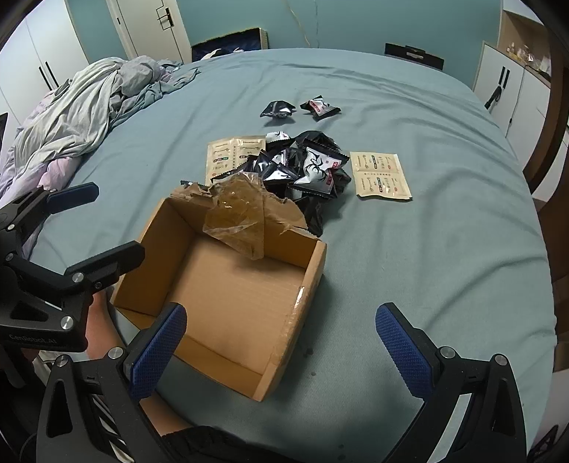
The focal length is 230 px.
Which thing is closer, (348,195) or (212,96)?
(348,195)

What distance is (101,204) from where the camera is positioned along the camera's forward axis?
34.9 centimetres

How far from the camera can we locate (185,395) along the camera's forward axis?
0.186 m

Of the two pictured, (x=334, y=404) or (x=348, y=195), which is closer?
(x=334, y=404)

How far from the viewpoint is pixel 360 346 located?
0.638 ft

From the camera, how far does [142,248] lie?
119 millimetres

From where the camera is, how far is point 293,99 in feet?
1.438

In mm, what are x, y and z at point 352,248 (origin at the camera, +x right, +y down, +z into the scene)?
(77, 18, 249)

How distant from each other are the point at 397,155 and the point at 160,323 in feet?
1.211

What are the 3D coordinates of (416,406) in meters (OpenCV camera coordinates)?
(0.135, 0.174, 0.148)

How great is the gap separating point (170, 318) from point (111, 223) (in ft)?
1.122

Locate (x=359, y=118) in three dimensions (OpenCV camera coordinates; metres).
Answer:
(0.142, -0.216, 0.378)

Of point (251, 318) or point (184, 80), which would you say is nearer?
point (251, 318)

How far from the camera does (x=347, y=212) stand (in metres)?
0.274

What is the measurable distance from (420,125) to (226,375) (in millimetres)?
500

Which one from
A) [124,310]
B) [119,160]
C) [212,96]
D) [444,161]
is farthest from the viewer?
[212,96]

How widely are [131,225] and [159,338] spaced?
0.305m

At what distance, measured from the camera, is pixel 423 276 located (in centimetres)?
21.7

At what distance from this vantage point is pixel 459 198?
263 millimetres

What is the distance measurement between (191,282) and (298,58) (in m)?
0.769

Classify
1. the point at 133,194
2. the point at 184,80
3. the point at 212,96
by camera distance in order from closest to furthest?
the point at 133,194, the point at 212,96, the point at 184,80

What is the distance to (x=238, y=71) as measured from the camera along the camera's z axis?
0.610m

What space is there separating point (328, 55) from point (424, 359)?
88.2 centimetres
